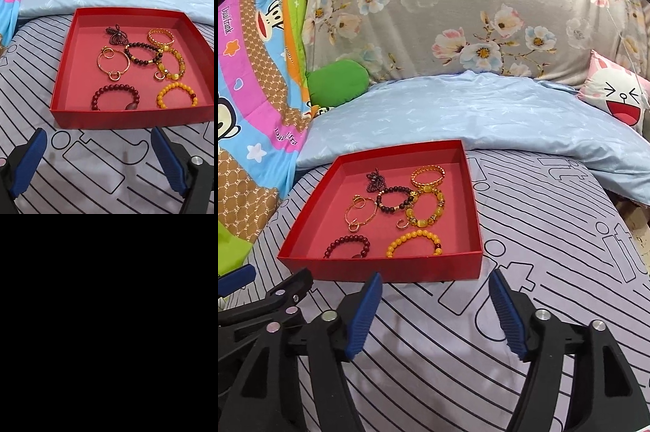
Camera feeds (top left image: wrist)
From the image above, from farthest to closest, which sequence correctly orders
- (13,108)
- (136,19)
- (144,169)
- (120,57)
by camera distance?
(136,19)
(120,57)
(13,108)
(144,169)

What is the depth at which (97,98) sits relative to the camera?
22.7 centimetres

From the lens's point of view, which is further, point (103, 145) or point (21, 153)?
point (103, 145)

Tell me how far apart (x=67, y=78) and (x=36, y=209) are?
0.605 ft

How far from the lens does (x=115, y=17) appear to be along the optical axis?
301mm

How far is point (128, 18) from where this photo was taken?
30.3cm

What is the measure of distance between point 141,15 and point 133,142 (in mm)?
256

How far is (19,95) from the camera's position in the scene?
0.229m

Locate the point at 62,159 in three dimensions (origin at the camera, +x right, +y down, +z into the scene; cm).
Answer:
(-5.3, 6.4, 18.7)

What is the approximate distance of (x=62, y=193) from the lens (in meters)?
0.165

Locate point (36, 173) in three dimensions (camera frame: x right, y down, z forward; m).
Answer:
(-0.083, 0.084, 0.174)

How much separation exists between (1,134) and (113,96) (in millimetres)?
173

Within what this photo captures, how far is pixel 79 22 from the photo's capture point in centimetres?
30.8

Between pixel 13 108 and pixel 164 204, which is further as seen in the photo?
pixel 13 108

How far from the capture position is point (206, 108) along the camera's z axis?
0.168 meters

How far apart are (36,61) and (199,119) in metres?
0.281

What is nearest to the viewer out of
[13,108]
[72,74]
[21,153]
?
[21,153]

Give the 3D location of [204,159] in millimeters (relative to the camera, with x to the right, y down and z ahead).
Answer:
(130, 73, 182)

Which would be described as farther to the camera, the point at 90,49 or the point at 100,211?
the point at 90,49

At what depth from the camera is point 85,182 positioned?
0.173 metres

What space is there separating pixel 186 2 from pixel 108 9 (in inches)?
9.87

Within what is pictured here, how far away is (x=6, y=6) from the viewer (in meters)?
0.322

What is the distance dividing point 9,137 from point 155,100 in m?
0.211
